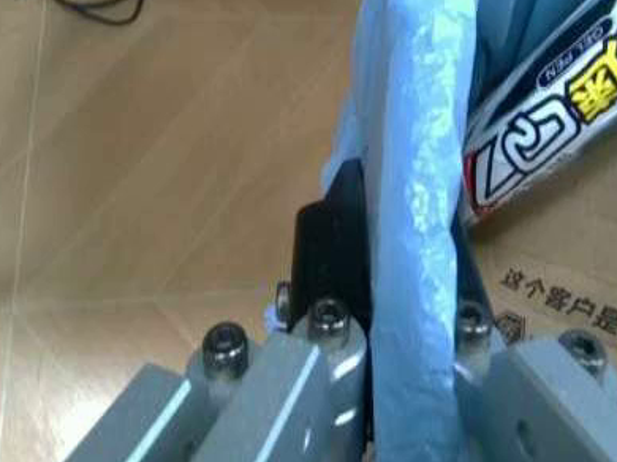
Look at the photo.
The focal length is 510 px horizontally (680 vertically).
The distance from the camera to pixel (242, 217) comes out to 33 inches.
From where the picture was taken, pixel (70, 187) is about 33 inches away.
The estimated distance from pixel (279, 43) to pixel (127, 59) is 11 inches.
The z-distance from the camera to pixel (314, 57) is 37 inches.
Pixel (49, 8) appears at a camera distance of 36 inches.
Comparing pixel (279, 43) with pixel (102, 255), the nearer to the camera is pixel (102, 255).
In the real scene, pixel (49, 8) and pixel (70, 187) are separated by 11 inches, point to point.
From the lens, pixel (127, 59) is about 35 inches away.
